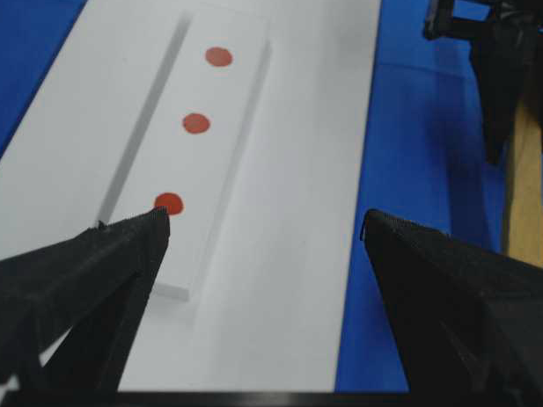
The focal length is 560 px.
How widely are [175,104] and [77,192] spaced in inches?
3.37

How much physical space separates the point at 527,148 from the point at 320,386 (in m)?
0.18

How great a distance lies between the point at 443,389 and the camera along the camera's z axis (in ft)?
0.40

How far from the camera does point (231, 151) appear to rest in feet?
1.19

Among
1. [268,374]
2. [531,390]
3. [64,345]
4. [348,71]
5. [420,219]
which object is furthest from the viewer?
[348,71]

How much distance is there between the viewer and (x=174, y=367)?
302 millimetres

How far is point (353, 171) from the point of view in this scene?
1.252 ft

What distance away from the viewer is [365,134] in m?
0.41

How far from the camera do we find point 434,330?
0.13 metres

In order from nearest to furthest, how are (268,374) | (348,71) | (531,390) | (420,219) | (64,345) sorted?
(531,390)
(64,345)
(268,374)
(420,219)
(348,71)

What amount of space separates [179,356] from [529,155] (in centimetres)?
23.2

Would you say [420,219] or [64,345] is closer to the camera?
[64,345]

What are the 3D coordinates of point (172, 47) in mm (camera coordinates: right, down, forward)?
(-74, -118, 426)

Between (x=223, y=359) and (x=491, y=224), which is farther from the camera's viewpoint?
(x=491, y=224)

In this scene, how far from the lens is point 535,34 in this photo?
318mm

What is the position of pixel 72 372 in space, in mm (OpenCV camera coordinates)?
(-45, 38, 126)

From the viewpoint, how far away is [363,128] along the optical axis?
403mm

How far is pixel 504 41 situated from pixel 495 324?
27.3 cm

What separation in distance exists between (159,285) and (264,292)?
2.39 inches

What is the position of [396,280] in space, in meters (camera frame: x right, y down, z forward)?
(0.031, 0.020, 0.143)

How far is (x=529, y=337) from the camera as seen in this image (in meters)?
0.09

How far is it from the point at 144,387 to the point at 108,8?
294mm

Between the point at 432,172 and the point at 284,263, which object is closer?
the point at 284,263
